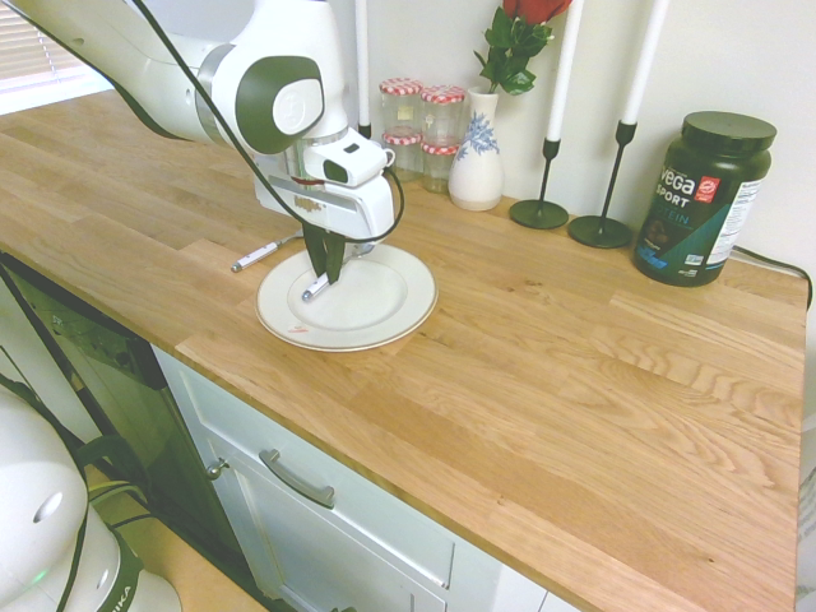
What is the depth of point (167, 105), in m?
0.462
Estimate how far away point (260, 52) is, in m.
0.436
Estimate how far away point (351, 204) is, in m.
0.588
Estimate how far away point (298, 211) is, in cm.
64.0
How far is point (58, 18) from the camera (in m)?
0.365
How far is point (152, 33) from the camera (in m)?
0.453
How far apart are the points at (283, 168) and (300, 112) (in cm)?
12.0
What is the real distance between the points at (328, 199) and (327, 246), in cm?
7.7
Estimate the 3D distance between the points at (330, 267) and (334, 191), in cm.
12.4
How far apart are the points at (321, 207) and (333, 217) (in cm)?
1.9
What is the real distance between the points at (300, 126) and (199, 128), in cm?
9.2
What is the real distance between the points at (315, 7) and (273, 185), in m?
0.226
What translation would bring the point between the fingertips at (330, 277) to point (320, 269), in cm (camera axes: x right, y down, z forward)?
-1.2, -1.0, -1.6
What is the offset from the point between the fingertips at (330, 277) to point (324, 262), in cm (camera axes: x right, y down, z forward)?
-0.6, -2.0, -1.7
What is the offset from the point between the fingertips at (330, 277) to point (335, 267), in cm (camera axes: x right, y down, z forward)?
1.1, -1.2, -2.5
